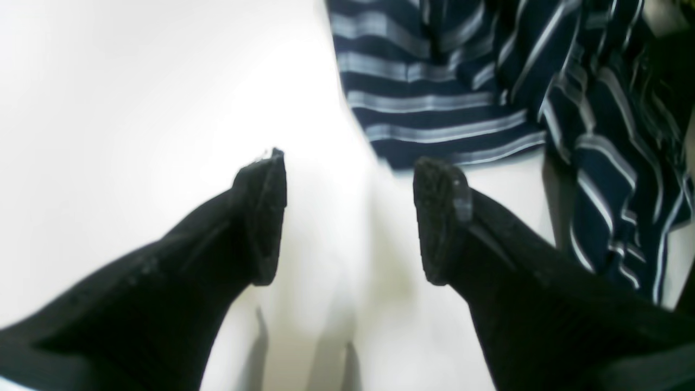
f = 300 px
The camera depth at the spot at x=499, y=158 is 22.9 centimeters.
Of the spot at x=498, y=38 and the spot at x=298, y=159, the one with the larger depth is the spot at x=498, y=38.
The spot at x=58, y=233 has a depth from the camera of 16.6 centimeters.
From the look of it, the spot at x=330, y=304 is 18.4 centimeters from the camera.
The spot at x=296, y=308 has a depth from the camera of 18.0 centimeters.
